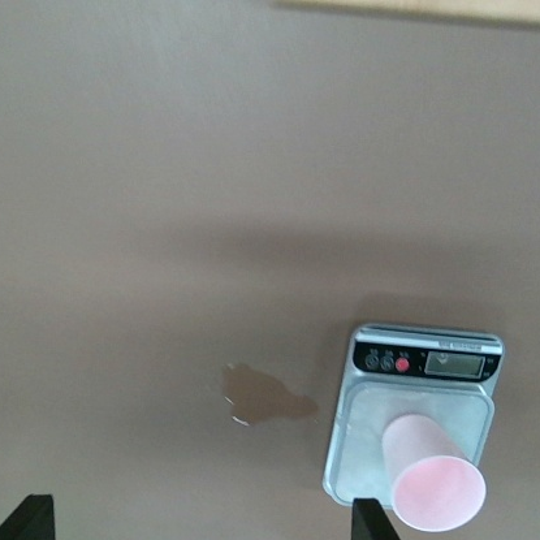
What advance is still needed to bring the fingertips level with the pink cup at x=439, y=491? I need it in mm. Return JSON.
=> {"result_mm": 243}
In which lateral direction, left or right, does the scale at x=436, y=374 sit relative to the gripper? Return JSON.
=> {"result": "right"}
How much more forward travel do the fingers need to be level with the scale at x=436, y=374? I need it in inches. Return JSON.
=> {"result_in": 12.4}
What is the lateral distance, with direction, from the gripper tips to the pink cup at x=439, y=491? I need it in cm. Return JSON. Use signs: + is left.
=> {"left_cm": -17.7}
